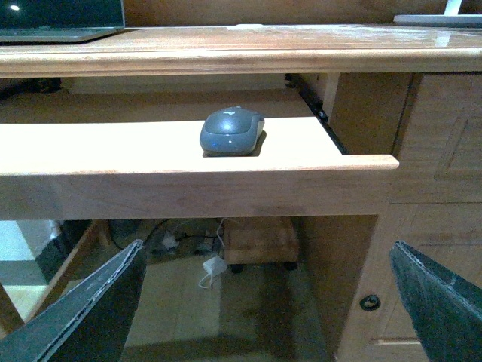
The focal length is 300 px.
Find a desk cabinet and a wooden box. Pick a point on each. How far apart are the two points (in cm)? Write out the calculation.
Desk cabinet: pixel (422, 189), depth: about 46.1 cm
Wooden box: pixel (260, 241), depth: about 108.7 cm
Offset across the image: about 29.0 cm
Depth offset = 108.7 - 46.1 = 62.6 cm
Total distance = sqrt(offset across the image^2 + depth offset^2) = sqrt(29.0^2 + 62.6^2) = 69.0 cm
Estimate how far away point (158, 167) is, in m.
0.235
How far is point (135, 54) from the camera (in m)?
0.357
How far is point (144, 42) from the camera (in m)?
0.440
